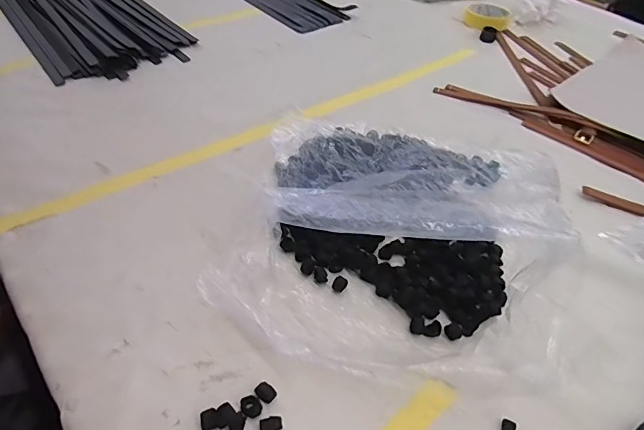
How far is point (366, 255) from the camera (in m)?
0.415
